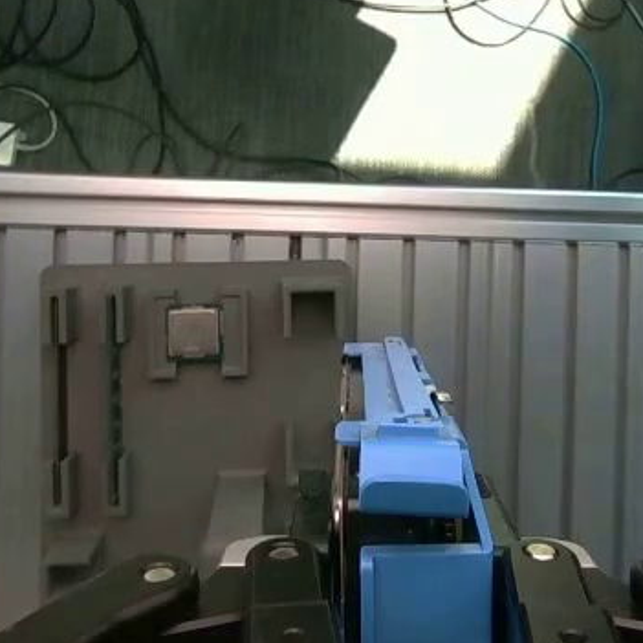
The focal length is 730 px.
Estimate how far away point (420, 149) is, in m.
1.380
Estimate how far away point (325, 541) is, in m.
0.121
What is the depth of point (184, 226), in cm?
50.0
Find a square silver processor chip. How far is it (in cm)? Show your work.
Location: (193, 328)
Endpoints: (193, 306), (193, 358)
Size in pixels = 358 - 306 = 52 px
Real size ≈ 3.4 cm
Distance = focal length · real size / size in pixels = 730 · 3.4 / 52 = 47.7 cm
